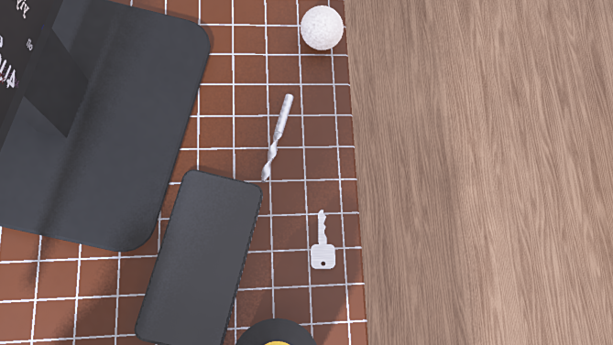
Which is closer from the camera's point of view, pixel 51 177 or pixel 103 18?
pixel 51 177

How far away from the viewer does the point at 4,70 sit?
34.8 centimetres

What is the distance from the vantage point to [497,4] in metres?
1.322

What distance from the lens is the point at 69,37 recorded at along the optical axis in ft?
1.654

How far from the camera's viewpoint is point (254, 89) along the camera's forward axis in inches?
20.18

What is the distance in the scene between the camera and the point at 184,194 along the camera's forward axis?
0.471 metres

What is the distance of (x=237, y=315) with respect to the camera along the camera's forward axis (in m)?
0.453

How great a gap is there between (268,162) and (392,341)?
71.4 cm

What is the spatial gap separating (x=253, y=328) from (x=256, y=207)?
0.133m

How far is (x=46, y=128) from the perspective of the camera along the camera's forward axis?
46.3cm

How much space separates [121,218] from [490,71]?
3.385ft

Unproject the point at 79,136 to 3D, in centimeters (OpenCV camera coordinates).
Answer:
(-19.2, -3.0, 47.8)

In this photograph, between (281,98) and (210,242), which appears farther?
(281,98)

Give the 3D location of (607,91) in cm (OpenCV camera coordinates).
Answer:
(71.9, -19.5, 127.3)

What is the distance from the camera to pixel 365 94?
1227mm

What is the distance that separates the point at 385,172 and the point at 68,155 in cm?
79.5
